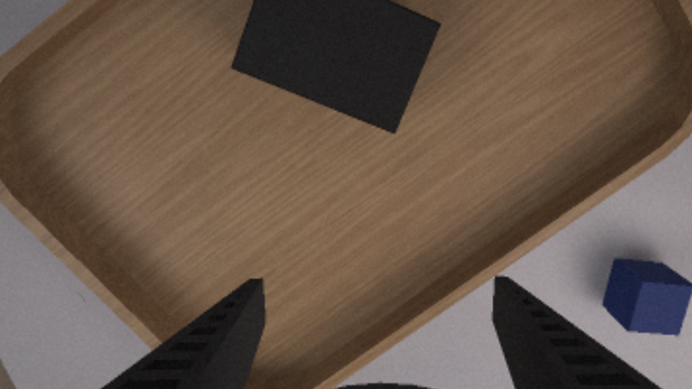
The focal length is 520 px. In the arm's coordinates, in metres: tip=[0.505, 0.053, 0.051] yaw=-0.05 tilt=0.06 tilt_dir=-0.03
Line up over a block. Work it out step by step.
Block: pixel (333, 41)
Going straight down, the gripper lands at: (366, 198)
Error right in the image ≈ -0.014 m
Error up in the image ≈ 0.080 m
Image right, in the arm's axes = (cos(yaw), sin(yaw)) = (cos(-0.05), sin(-0.05)) = (0.999, -0.050)
Image up, in the arm's axes = (-sin(yaw), cos(yaw)) = (0.050, 0.999)
Move = error right · image right + error up · image up = -0.014 · (0.999, -0.050) + 0.080 · (0.050, 0.999) = (-0.010, 0.081) m
Goal = tip + move = (0.505, 0.053) + (-0.010, 0.081) = (0.495, 0.134) m
Distance to move = √((-0.010)² + 0.081²) = 0.082 m
Lined up already (within 0.02 m)? 0.082 ≥ 0.02, so no
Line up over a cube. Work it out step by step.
Cube: pixel (646, 297)
Going straight down, the gripper lands at: (366, 198)
Error right in the image ≈ 0.147 m
Error up in the image ≈ -0.051 m
Image right, in the arm's axes = (cos(yaw), sin(yaw)) = (cos(-0.05), sin(-0.05)) = (0.999, -0.050)
Image up, in the arm's axes = (-sin(yaw), cos(yaw)) = (0.050, 0.999)
Move = error right · image right + error up · image up = 0.147 · (0.999, -0.050) + (-0.051) · (0.050, 0.999) = (0.144, -0.058) m
Goal = tip + move = (0.505, 0.053) + (0.144, -0.058) = (0.649, -0.005) m
Distance to move = √(0.144² + (-0.058)²) = 0.155 m
Lined up already (within 0.02 m)? 0.155 ≥ 0.02, so no
